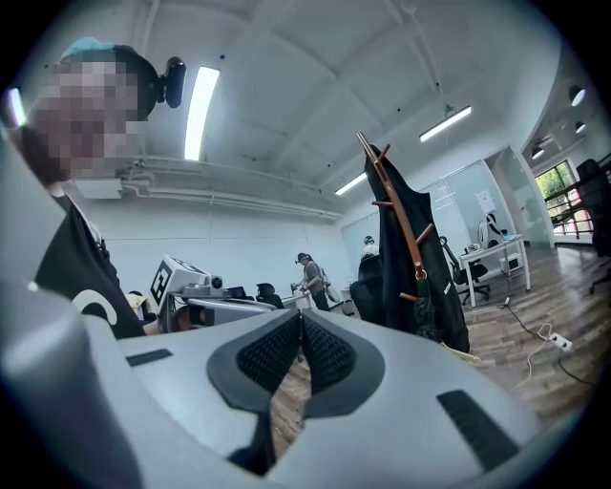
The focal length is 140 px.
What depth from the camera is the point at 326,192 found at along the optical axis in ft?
12.14

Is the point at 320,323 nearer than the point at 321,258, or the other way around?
the point at 320,323

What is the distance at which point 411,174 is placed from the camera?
3.16 m

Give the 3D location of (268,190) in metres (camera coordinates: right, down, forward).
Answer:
(-0.913, -1.262, 3.405)

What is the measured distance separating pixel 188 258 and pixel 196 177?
168.0 cm

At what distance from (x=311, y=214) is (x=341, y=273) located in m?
2.05

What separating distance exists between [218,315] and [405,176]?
462.3cm

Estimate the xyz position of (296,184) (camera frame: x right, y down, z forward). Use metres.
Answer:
(-0.241, -1.490, 3.638)

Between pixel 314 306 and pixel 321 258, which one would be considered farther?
pixel 321 258

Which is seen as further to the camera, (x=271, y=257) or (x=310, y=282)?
(x=271, y=257)

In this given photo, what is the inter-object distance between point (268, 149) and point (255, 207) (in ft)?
4.40

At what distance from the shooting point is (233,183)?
9.554 feet

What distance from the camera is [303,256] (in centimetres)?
314.7

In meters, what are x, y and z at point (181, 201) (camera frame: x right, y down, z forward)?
(-2.527, -0.825, 2.356)

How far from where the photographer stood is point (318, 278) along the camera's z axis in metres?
2.76

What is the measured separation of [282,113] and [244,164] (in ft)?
4.68

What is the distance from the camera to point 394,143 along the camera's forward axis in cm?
288.1

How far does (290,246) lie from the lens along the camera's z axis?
3.61 metres

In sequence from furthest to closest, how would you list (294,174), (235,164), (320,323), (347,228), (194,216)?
(347,228) > (294,174) > (235,164) > (194,216) > (320,323)

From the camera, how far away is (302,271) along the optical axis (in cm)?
355.7

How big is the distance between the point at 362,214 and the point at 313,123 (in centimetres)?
290.6

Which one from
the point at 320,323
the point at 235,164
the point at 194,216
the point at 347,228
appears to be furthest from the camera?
the point at 347,228

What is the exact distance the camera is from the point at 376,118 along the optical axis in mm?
2366
